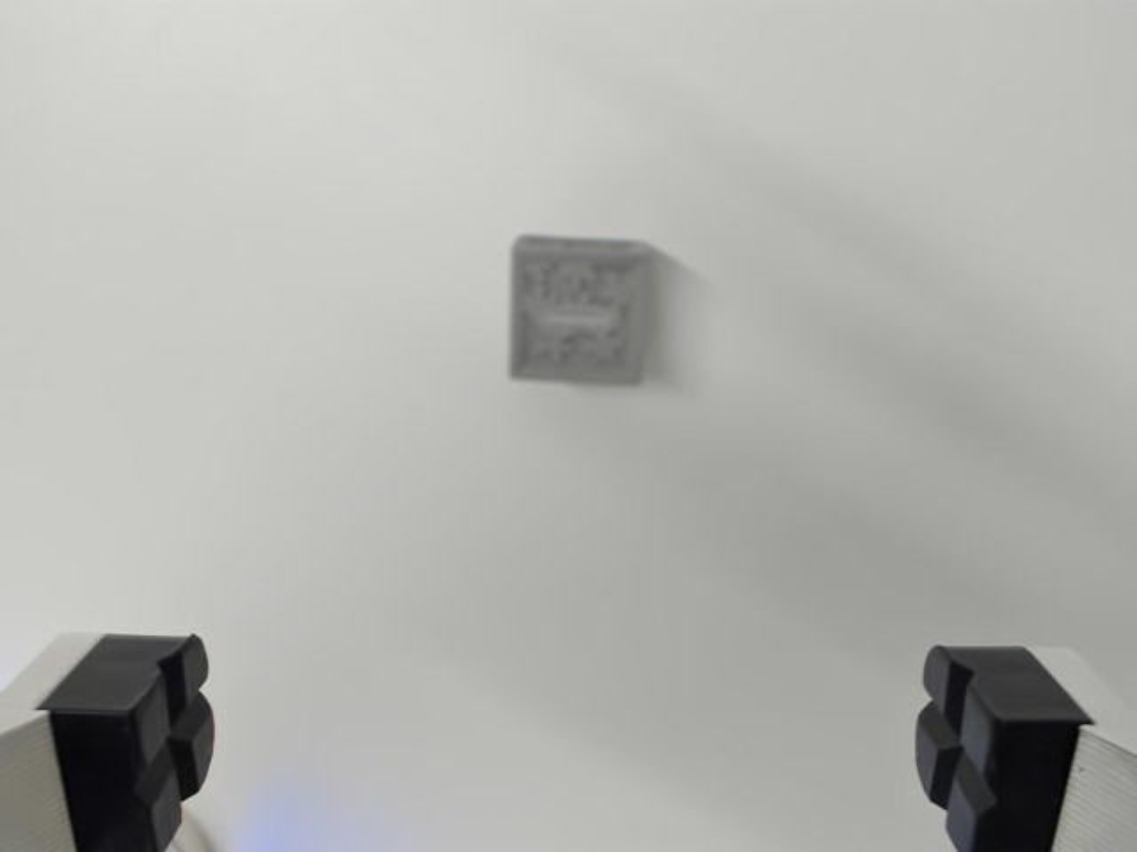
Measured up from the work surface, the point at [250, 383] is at 0.0 cm.
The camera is 40.4 cm above the work surface.
